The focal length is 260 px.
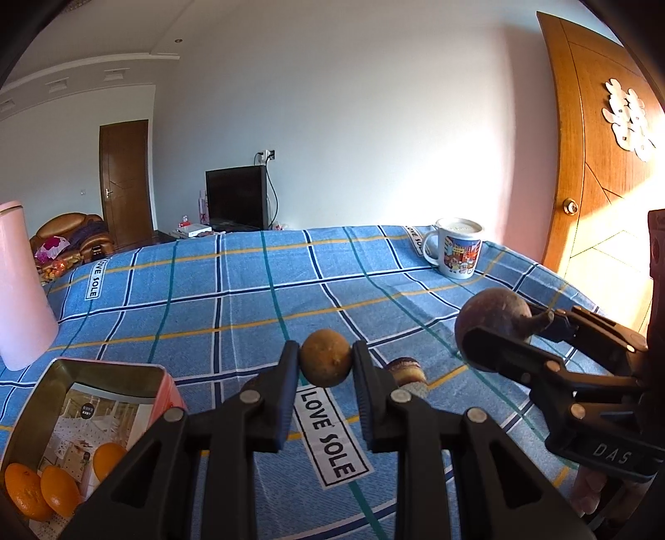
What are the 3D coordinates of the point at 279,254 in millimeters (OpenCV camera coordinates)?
(-76, -50, 411)

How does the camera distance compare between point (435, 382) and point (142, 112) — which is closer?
point (435, 382)

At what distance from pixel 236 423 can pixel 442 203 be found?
4.006 feet

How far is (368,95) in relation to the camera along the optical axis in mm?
1043

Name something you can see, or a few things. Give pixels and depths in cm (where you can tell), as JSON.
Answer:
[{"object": "small tan-brown round fruit", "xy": [326, 364], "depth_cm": 10.6}, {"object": "open tin box", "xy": [100, 368]}, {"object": "printed mug", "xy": [457, 247], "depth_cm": 40.0}, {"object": "brown-and-white round snack", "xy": [405, 370], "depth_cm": 18.8}]

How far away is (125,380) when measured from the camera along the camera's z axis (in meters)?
0.154

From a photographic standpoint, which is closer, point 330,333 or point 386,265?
point 330,333

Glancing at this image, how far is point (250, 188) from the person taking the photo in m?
1.560

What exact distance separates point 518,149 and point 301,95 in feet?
4.135

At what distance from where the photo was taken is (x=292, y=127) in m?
1.395

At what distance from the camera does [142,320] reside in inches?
10.84

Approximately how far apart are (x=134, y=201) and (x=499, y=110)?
15.016 ft

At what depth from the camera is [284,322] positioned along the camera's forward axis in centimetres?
29.6

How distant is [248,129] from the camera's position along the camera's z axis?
5.322 feet

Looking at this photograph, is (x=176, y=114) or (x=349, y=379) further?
(x=176, y=114)

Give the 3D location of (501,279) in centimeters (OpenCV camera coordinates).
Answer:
(32.6, -0.9, 38.8)

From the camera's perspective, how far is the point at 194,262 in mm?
364

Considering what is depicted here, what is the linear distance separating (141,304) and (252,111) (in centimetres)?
183.9
